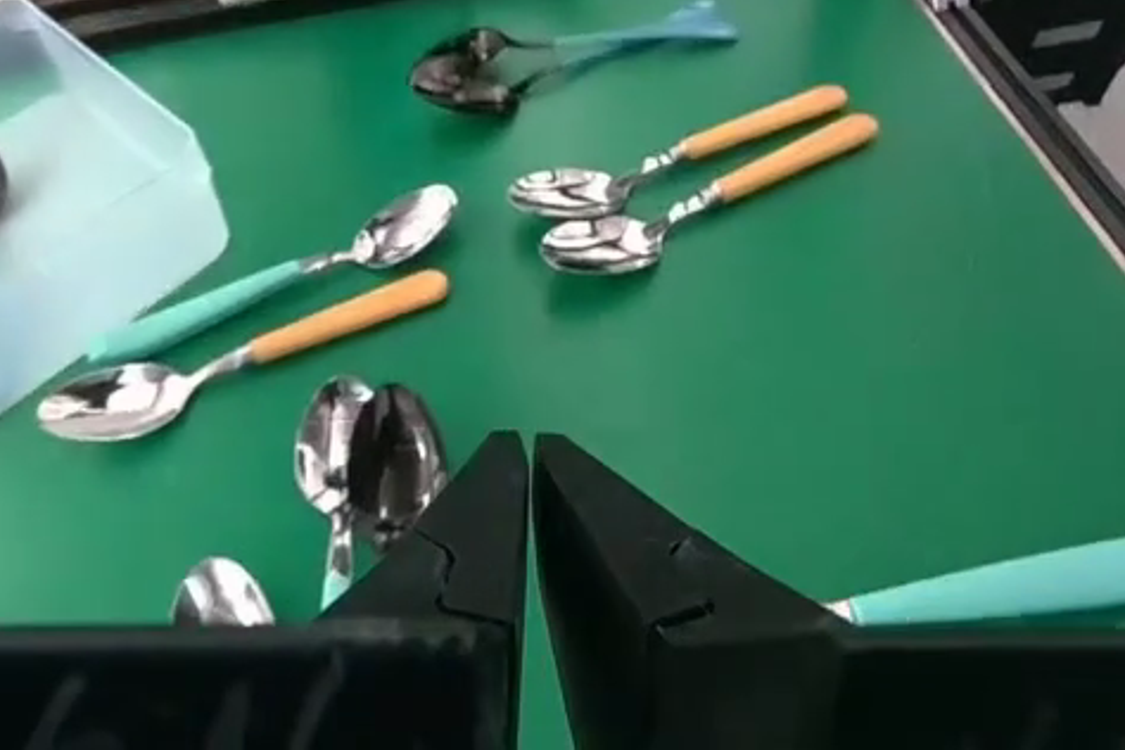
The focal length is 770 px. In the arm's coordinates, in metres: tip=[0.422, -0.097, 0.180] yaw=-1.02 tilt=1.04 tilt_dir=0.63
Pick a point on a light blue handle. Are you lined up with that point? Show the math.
Light blue handle: pixel (179, 321)
Going straight down, the gripper lands at: (565, 737)
Offset right in the picture ≈ -0.168 m
Offset up in the picture ≈ 0.183 m
Picture right, in the arm's axes = (cos(yaw), sin(yaw)) = (cos(-1.02), sin(-1.02)) = (0.523, -0.852)
Picture up, in the arm's axes = (-sin(yaw), cos(yaw)) = (0.852, 0.523)
Move = offset right · picture right + offset up · picture up = -0.168 · (0.523, -0.852) + 0.183 · (0.852, 0.523) = (0.068, 0.239) m
Target = tip + move = (0.422, -0.097) + (0.068, 0.239) = (0.490, 0.142) m
Distance to move = √(0.068² + 0.239²) = 0.248 m
Lined up (within 0.02 m)? 0.248 ≥ 0.02, so no
